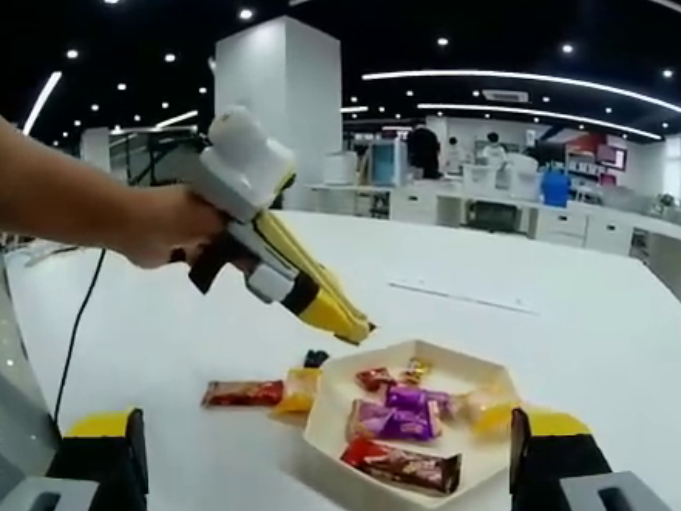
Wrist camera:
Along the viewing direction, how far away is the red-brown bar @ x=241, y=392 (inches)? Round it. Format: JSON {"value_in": 12}
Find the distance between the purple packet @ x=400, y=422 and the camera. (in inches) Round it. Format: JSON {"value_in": 10}
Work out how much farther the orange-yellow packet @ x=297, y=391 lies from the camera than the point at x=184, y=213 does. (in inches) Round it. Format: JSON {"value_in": 3}
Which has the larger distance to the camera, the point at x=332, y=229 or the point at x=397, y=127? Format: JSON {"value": "point at x=397, y=127"}
